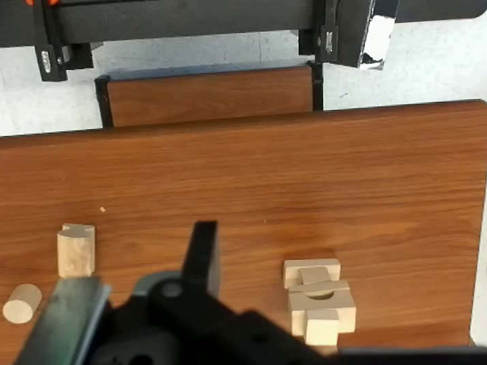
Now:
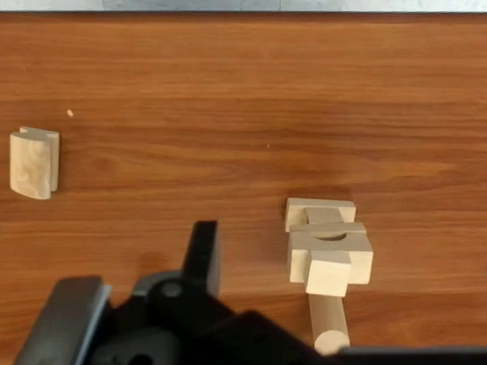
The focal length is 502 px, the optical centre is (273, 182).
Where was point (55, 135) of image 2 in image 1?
[91, 229]
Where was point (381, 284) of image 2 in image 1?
[367, 322]
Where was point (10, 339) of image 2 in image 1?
out of view
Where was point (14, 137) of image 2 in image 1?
[60, 236]
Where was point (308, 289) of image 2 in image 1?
[307, 340]
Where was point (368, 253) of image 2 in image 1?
[352, 308]
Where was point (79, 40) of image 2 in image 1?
[108, 154]
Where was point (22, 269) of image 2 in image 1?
hidden
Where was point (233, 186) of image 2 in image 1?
[239, 255]
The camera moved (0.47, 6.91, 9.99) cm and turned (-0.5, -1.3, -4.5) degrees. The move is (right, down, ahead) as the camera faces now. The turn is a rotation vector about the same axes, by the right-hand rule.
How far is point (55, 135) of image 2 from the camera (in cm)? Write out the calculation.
Same point in image 1: (91, 229)
Lens distortion: small
Corrected for the turn = (91, 229) rotated by (0.5, 1.3, 4.5) degrees = (101, 210)
Disparity in y = 210 - 135 = 75 px
Pixels from centre = 210 - 182 = 28 px
Depth = (focal length * move down - pixels from centre * move ahead) / disparity = (502 * 6.91 - 28 * 9.99) / 75 = (3468.82 - 279.72) / 75 = 3189.1 / 75 = 42.5 cm
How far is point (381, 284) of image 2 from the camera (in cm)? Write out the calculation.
Same point in image 1: (367, 322)
Lens distortion: small
Corrected for the turn = (367, 322) rotated by (0.5, 1.3, 4.5) degrees = (367, 325)
Disparity in y = 325 - 284 = 41 px
Pixels from centre = 325 - 182 = 143 px
Depth = (focal length * move down - pixels from centre * move ahead) / disparity = (502 * 6.91 - 143 * 9.99) / 41 = (3468.82 - 1428.57) / 41 = 2040.25 / 41 = 49.8 cm
